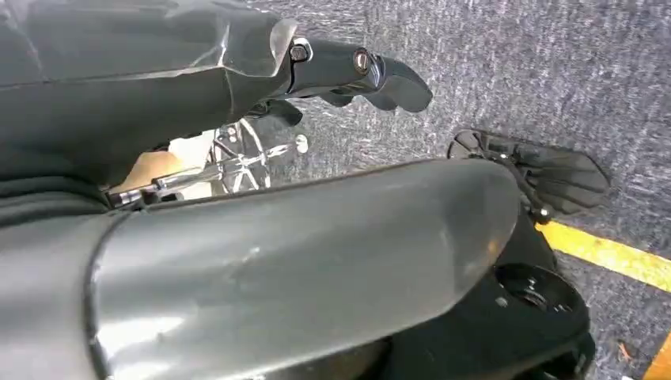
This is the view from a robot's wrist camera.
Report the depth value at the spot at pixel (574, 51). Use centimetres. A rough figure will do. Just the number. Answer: 45
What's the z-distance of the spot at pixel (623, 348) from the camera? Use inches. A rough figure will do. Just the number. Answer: 20
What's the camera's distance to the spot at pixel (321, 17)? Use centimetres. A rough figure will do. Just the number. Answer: 71
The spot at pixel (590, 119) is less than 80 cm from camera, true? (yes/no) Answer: yes
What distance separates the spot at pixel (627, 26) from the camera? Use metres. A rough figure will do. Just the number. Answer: 0.41
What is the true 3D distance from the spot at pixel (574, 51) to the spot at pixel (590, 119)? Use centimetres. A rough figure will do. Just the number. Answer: 9
